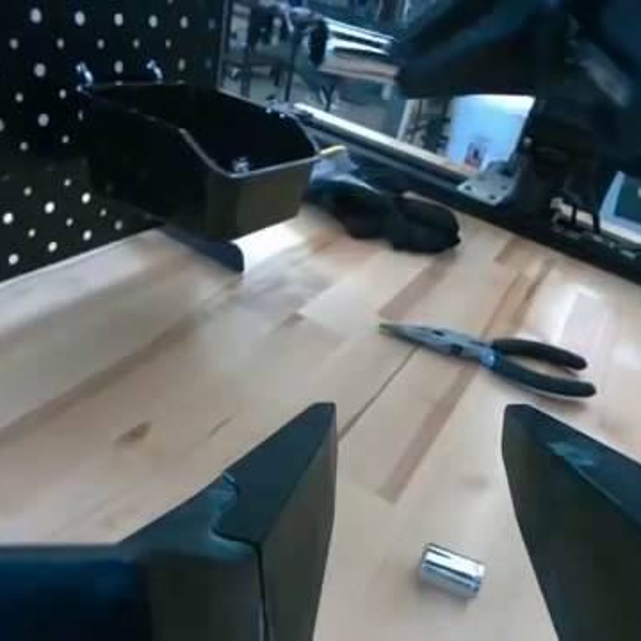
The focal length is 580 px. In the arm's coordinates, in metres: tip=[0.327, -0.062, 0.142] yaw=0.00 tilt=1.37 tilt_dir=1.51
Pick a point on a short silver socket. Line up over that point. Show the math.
Short silver socket: at (453, 570)
Going straight down, the gripper lands: below the image
Error right in the image ≈ 0.070 m
Error up in the image ≈ 0.077 m
Image right, in the arm's axes = (cos(yaw), sin(yaw)) = (cos(0.00), sin(0.00)) = (1.000, 0.000)
Image up, in the arm's axes = (-sin(yaw), cos(yaw)) = (0.000, 1.000)
Move = error right × image right + error up × image up = 0.070 × (1.000, 0.000) + 0.077 × (0.000, 1.000) = (0.070, 0.077) m
New position = tip + move = (0.327, -0.062) + (0.070, 0.077) = (0.397, 0.015) m
Length of the move = √(0.070² + 0.077²) = 0.104 m
Lined up before moving (within 0.02 m)? 0.104 ≥ 0.02, so no
